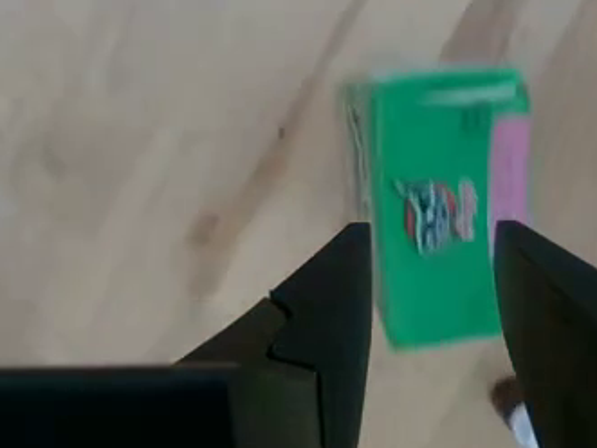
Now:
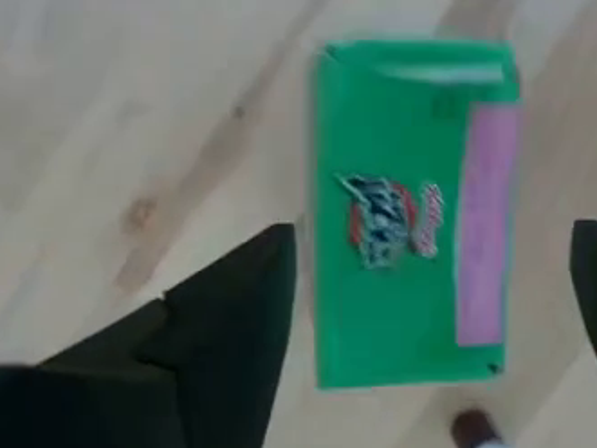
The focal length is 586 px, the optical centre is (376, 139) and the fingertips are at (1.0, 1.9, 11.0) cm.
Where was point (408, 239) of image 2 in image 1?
[451, 228]
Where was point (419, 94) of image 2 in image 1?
[450, 115]
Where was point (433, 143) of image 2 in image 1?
[464, 150]
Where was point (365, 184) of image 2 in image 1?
[414, 189]
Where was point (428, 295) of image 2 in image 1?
[470, 271]
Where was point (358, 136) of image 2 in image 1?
[404, 151]
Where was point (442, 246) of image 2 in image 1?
[479, 231]
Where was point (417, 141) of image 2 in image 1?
[451, 151]
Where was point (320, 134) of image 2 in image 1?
[375, 151]
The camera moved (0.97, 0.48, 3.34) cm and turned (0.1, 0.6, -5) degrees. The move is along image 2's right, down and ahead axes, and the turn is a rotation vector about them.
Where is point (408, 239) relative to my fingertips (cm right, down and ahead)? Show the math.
In image 1: (451, 228)
Lens distortion: small
Corrected for the turn = (451, 228) rotated by (-0.1, -0.6, 5) degrees = (437, 235)
Disparity in x = 437 − 408 = 29 px
Pixels from centre = 437 − 376 = 61 px
Depth = (focal length × move right − pixels from centre × move ahead) / disparity = (586 × 0.97 − 61 × 3.34) / 29 = (568.42 − 203.74) / 29 = 364.68 / 29 = 12.6 cm
Right of the camera = (x − centre x) × depth / focal length = (408 − 376) × 12.6 / 586 = 0.7 cm
Down from the camera = (y − centre y) × depth / focal length = (239 − 139) × 12.6 / 586 = 2.2 cm
Offset = (right, down, depth) − fingertips = (0.7, 2.2, 12.6) − (1.0, 1.9, 11.0) = (-0.3, 0.3, 1.6) cm
Would closing now pinch that exact spot? maybe
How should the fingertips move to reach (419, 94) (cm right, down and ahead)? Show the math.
In image 1: (450, 115)
Lens distortion: small
Corrected for the turn = (450, 115) rotated by (-0.1, -0.6, 5) degrees = (446, 122)
Disparity in y = 122 − 94 = 28 px
Pixels from centre = 122 − 139 = -17 px
Depth = (focal length × move down − pixels from centre × move ahead) / disparity = (586 × 0.48 − (-17) × 3.34) / 28 = (281.28 − (-56.78)) / 28 = 338.06 / 28 = 12.1 cm
Right of the camera = (x − centre x) × depth / focal length = (419 − 376) × 12.1 / 586 = 0.9 cm
Down from the camera = (y − centre y) × depth / focal length = (94 − 139) × 12.1 / 586 = -0.9 cm
Offset = (right, down, depth) − fingertips = (0.9, -0.9, 12.1) − (1.0, 1.9, 11.0) = (-0.1, -2.8, 1.1) cm
Would closing now pinch that exact spot? no
